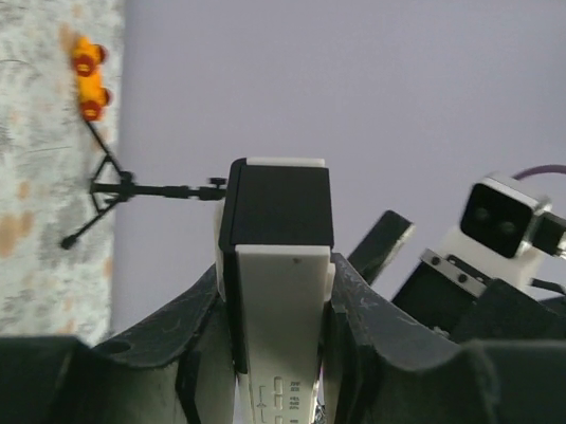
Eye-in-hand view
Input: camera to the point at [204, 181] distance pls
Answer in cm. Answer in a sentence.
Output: The point at [204, 181] is at a depth of 87.5 cm.
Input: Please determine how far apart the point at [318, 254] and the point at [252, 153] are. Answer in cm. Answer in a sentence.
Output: The 3D distance between the point at [318, 254] and the point at [252, 153] comes to 79.4 cm.
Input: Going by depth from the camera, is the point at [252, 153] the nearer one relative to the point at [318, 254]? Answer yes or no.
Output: No
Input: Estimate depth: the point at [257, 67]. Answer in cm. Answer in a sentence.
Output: In this image, the depth of the point at [257, 67] is roughly 85.9 cm.
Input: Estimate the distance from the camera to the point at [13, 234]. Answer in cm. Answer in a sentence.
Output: The point at [13, 234] lies at roughly 48.9 cm from the camera.
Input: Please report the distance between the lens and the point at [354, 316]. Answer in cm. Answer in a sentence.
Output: The estimated depth of the point at [354, 316] from the camera is 8.9 cm.
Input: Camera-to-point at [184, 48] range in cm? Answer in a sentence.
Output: The distance between the lens and the point at [184, 48] is 84.7 cm.
